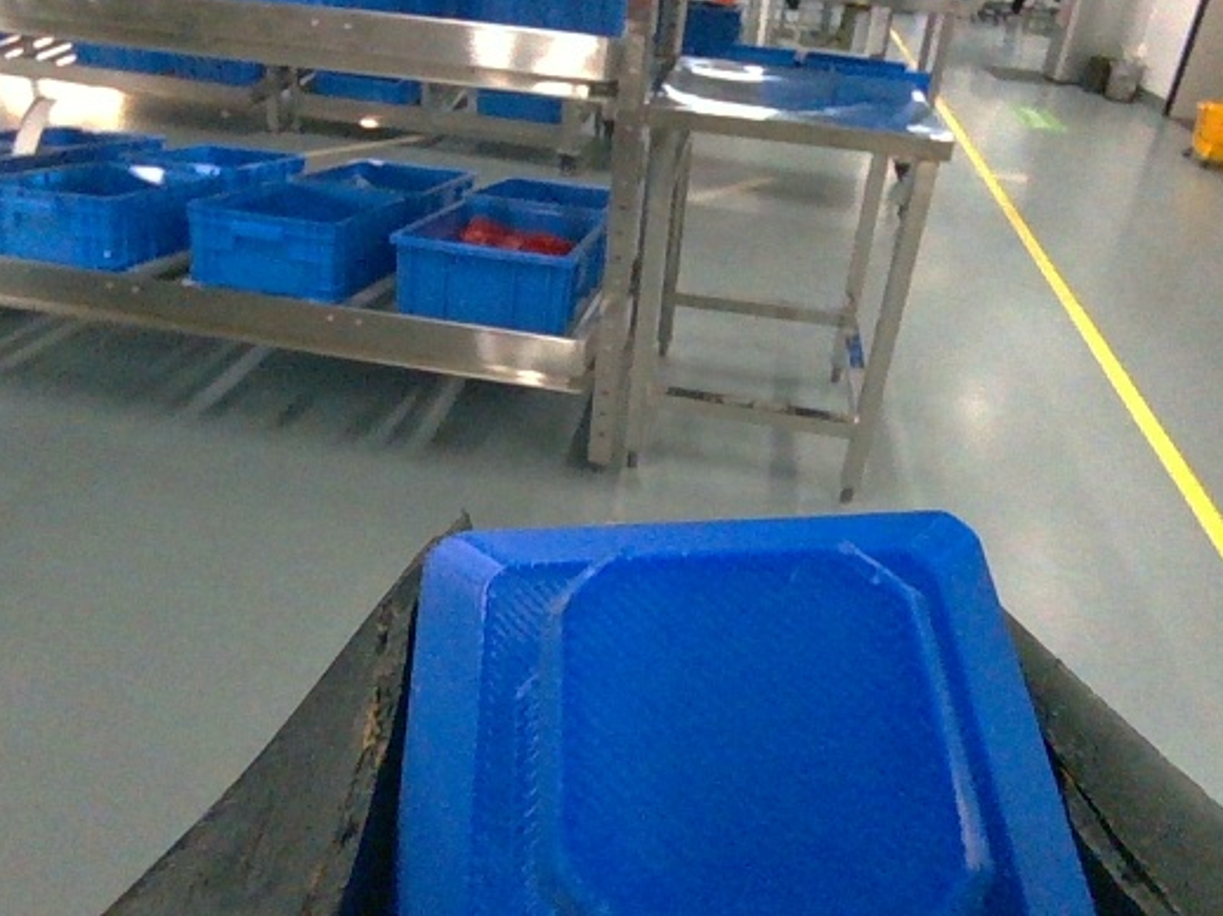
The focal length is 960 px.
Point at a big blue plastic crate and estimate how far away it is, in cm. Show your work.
Position in the image: (744, 716)
Edge pixels: (409, 715), (1032, 715)
Size in the image = 1032 - 409 = 623 px
True size ~ 4.5 cm
Depth = focal length * true size / size in the image = 960 * 4.5 / 623 = 6.9 cm
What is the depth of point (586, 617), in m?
0.069
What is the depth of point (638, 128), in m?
1.705
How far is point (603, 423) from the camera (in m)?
2.001
